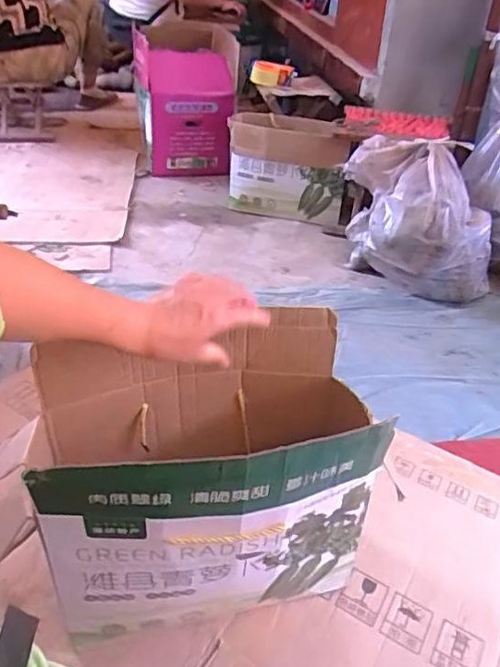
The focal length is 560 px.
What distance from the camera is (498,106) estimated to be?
156.3cm

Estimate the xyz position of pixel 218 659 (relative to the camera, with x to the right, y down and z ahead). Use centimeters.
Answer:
(-3.8, 39.4, 69.0)

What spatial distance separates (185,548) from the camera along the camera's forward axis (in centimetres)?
55.9

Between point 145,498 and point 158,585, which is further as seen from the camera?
point 158,585

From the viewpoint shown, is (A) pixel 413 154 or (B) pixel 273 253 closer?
(A) pixel 413 154

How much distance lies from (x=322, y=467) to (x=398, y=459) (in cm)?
47.3

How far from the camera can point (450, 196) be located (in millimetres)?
1256

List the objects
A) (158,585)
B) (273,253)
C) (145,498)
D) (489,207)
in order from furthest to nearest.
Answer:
(273,253) → (489,207) → (158,585) → (145,498)

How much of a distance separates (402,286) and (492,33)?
33.10 inches

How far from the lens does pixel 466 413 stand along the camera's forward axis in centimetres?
106.8

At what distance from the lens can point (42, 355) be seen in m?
0.592

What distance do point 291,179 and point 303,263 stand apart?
12.98 inches

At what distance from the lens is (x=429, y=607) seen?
75.2cm

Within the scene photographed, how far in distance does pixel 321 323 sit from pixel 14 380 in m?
0.699

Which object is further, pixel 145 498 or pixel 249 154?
pixel 249 154

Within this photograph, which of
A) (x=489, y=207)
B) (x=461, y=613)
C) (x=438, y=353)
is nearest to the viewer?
(x=461, y=613)

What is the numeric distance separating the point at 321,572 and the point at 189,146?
1679mm

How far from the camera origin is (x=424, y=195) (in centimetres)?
125.2

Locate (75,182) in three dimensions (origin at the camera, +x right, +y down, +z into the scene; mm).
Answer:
(-606, -524, 1957)

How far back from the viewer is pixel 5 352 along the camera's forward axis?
45.07 inches

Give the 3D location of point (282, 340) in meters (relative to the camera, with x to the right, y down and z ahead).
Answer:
(0.039, 0.009, 0.670)

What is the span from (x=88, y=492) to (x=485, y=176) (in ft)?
4.432

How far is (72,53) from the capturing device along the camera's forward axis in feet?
7.375
